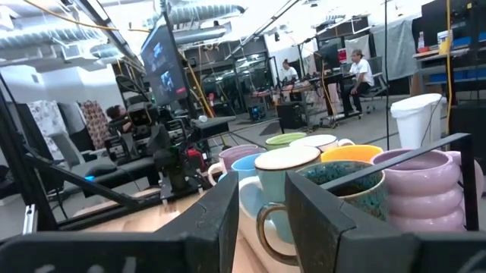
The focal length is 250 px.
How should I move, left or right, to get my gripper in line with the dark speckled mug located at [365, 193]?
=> Right.
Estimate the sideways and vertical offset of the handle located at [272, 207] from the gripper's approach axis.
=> Right: 0.021 m and down: 0.100 m.
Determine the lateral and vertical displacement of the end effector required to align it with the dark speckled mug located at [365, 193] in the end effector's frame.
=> Right: 0.101 m and down: 0.069 m.
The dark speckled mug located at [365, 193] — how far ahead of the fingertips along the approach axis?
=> Around 0.094 m.
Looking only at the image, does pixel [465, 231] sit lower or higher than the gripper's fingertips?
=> Lower.
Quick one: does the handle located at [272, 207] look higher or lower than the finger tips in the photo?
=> Lower.
